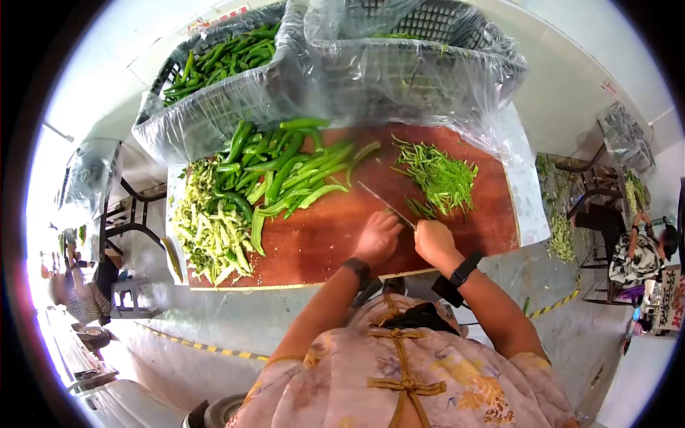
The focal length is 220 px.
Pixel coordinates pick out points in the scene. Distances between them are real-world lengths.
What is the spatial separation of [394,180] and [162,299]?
1.76 meters

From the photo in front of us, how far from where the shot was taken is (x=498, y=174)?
1.799ft

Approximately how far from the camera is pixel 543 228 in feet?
1.77

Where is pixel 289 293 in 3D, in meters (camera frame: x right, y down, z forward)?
(-0.423, 0.393, 1.196)

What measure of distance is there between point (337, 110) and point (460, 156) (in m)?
0.35

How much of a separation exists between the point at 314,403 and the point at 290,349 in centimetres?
12.8

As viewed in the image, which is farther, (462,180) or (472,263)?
(462,180)

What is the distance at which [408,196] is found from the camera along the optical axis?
0.53 metres

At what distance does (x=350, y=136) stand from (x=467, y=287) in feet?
1.46

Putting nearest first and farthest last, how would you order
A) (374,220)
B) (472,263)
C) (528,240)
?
(472,263) → (374,220) → (528,240)

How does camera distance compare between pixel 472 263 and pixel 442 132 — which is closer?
pixel 472 263

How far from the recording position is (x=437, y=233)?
400 mm

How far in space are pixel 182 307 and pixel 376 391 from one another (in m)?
1.67

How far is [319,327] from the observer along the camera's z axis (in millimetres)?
327

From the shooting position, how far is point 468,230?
1.693 ft

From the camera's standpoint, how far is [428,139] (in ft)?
1.80

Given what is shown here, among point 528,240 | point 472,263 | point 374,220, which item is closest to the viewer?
point 472,263

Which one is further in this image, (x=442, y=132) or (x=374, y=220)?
(x=442, y=132)

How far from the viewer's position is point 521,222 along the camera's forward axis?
54.3 centimetres

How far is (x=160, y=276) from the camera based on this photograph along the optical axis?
3.294 ft

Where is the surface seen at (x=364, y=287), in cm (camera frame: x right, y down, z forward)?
(0.5, 12.7, 44.7)

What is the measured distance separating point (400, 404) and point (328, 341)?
0.425ft

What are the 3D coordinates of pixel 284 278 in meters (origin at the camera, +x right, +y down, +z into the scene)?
(-0.189, 0.127, 0.500)
